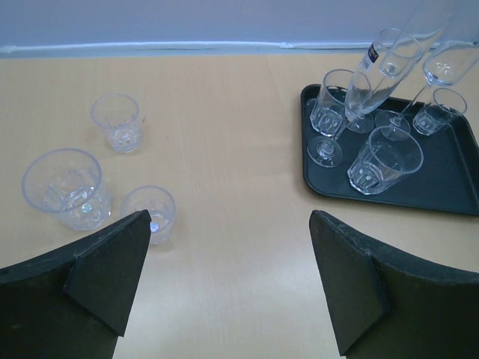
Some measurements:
width of the short tumbler near (63, 186) in scene = 108 millimetres
the small tumbler near (115, 111) width across = 62 millimetres
d(the black tray near (444, 186), the short tumbler near (63, 186)) = 619 millimetres
the short tumbler near (63, 186) compared to the black tray, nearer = the short tumbler
